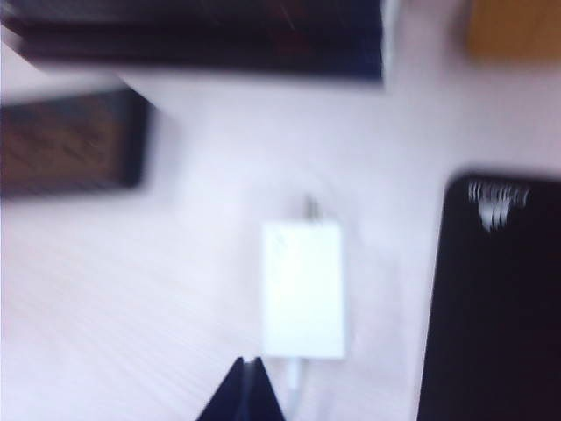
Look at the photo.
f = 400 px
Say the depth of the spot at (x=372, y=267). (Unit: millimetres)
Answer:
229 mm
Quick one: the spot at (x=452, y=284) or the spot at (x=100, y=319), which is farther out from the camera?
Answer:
the spot at (x=100, y=319)
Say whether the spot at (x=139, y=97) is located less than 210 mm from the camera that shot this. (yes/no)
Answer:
no
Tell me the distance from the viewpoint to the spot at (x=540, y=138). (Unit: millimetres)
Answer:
224 mm
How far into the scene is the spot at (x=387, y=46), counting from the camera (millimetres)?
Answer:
240 mm
